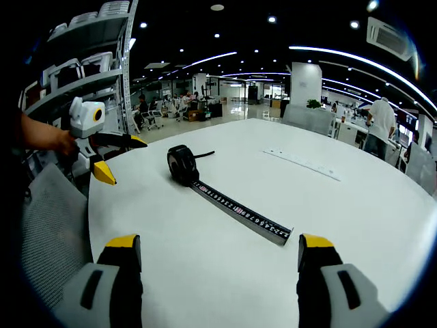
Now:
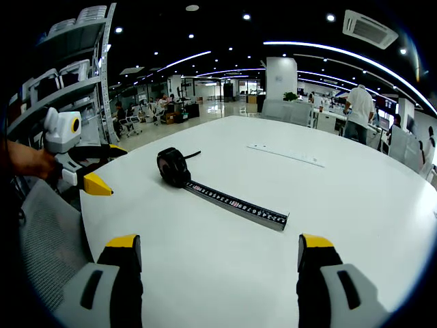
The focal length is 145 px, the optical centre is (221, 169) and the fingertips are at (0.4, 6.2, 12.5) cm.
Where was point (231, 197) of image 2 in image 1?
[235, 202]
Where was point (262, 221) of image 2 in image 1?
[264, 233]
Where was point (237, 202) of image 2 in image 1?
[241, 209]
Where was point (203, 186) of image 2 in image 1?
[209, 187]
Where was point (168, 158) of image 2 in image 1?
[178, 155]
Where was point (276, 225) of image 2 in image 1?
[278, 238]
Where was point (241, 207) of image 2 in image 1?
[244, 214]
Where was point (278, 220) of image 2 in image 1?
[280, 234]
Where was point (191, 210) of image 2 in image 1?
[194, 210]
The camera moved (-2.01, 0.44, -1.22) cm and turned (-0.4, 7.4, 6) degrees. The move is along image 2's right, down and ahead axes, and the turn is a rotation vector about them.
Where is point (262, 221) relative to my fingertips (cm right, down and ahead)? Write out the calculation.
Same point in image 1: (264, 233)
Lens distortion: too large to triangulate
Depth: about 23.4 cm
Right of the camera: about 7.2 cm
Down from the camera: about 9.2 cm
From the fingertips = (right, down, depth) - fingertips = (7.2, 9.2, 23.4) - (0.4, 6.2, 12.5) = (6.8, 3.0, 10.9) cm
Between the fingers? no
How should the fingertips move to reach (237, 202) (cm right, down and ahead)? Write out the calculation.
Same point in image 1: (241, 209)
Lens distortion: small
Corrected for the turn = (241, 209) rotated by (0.4, -7.4, -6) degrees = (226, 206)
Parallax in x = 226 - 237 = -11 px
Pixels from centre = 226 - 221 = 5 px
Depth = (focal length * move right - pixels from centre * move ahead) / parallax = (145 * (-2.01) - 5 * (-1.22)) / (-11) = (-291.45 - (-6.1)) / (-11) = -285.35 / (-11) = 25.9 cm
Right of the camera: about 3.1 cm
Down from the camera: about 6.1 cm
From the fingertips = (right, down, depth) - fingertips = (3.1, 6.1, 25.9) - (0.4, 6.2, 12.5) = (2.7, -0.1, 13.4) cm
Between the fingers? no
